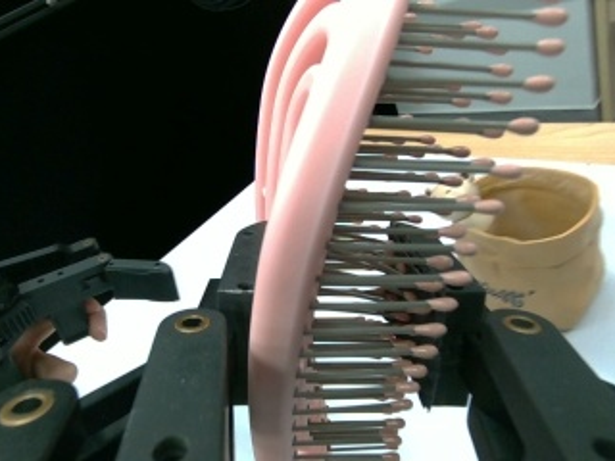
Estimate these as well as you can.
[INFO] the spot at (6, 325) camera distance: 20.5 cm
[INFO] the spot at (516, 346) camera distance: 6.8 cm
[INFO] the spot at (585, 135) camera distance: 41.5 cm
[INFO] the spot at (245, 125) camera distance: 153.0 cm
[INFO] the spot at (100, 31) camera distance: 111.9 cm
